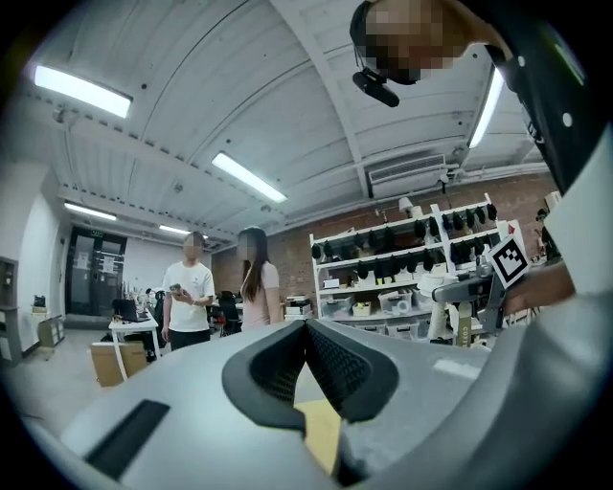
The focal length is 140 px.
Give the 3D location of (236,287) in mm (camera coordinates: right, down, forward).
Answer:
(-2126, 1231, 4094)

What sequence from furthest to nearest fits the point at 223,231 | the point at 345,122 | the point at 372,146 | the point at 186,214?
the point at 223,231
the point at 186,214
the point at 372,146
the point at 345,122

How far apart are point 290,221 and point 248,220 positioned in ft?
3.687

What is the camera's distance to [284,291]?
10.870 feet

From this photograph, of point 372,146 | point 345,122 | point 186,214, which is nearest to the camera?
point 345,122

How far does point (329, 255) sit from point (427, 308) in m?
1.630

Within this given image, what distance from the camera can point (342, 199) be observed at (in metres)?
3.010

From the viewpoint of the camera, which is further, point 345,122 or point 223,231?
point 223,231

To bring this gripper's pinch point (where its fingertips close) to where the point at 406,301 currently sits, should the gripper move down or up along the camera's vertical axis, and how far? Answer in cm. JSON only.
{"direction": "down", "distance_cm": 63.3}

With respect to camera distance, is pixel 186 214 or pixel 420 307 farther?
pixel 186 214

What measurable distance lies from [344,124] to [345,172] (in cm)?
104.0

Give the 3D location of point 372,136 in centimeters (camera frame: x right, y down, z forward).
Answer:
(87.6, -147.2, 153.9)

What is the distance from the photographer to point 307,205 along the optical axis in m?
3.210

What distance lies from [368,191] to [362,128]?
1314 millimetres

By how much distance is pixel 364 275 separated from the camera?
1989 millimetres

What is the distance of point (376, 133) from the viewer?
4.874 ft

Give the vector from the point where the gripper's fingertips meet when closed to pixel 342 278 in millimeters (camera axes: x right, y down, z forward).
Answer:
(684, 527, 2545)

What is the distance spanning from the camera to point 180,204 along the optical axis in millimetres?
2370

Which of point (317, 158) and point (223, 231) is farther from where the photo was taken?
point (223, 231)

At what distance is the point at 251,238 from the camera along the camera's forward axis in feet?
3.181

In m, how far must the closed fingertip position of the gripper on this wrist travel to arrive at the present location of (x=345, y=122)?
1.806

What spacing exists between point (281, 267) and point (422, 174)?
3.404 meters

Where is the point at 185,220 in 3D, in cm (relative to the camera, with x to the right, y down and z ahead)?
(-303.1, -67.8, 300.4)

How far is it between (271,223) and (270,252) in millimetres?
777

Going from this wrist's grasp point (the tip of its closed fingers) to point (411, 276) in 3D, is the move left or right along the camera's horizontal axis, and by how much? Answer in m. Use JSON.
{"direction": "right", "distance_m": 1.455}

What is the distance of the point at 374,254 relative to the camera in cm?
202.3

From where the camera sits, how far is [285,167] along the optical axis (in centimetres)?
201.4
